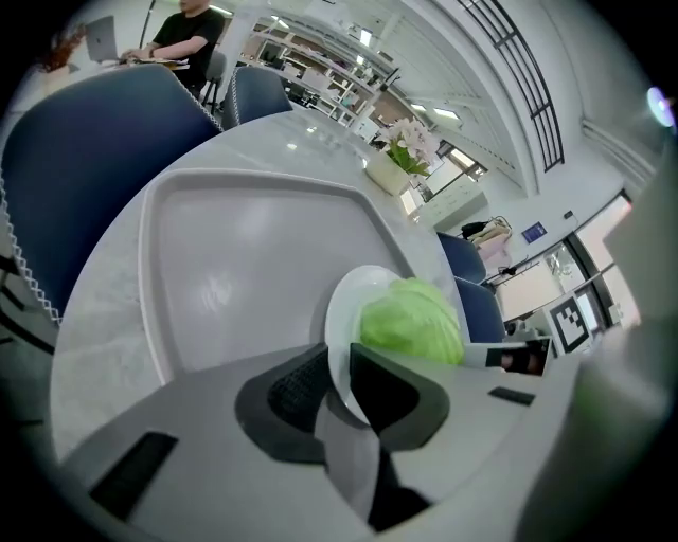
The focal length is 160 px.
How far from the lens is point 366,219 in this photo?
236 mm

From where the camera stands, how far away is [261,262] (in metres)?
0.12

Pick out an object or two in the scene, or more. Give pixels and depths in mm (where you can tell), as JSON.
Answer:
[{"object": "plate", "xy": [344, 317], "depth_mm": 122}, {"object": "cabbage", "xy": [412, 317]}]

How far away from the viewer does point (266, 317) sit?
0.10 metres

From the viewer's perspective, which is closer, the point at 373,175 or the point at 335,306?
the point at 335,306

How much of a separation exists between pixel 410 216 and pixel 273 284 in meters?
0.45

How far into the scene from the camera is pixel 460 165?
3.65 meters

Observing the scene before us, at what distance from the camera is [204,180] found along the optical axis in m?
0.11

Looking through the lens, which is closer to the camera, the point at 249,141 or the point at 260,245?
the point at 260,245

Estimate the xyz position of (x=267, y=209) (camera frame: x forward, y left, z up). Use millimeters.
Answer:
(140, 67, 56)

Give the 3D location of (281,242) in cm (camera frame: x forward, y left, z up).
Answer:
(13.4, 5.0, 2.1)

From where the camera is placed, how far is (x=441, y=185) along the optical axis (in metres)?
3.81

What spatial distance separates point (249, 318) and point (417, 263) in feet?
1.04

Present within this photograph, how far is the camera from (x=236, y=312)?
90 millimetres

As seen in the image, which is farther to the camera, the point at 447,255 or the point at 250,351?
the point at 447,255

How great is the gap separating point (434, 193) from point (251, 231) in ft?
17.22

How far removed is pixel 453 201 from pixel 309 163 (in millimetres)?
4115

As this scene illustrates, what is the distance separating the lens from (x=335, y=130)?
0.49 m
